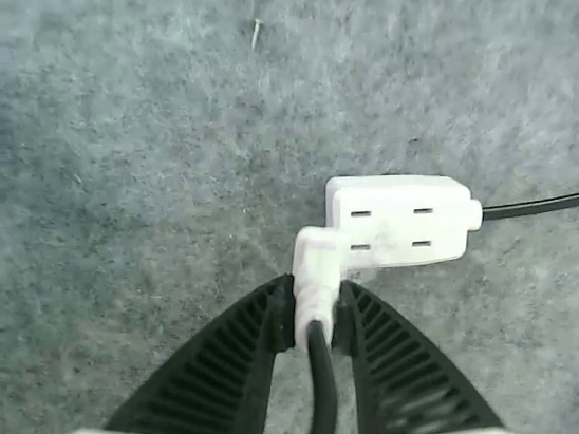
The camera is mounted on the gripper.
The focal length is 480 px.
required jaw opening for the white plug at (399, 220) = 3.2 centimetres.
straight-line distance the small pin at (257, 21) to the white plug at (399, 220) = 8.0 centimetres.
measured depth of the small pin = 15.4 centimetres.
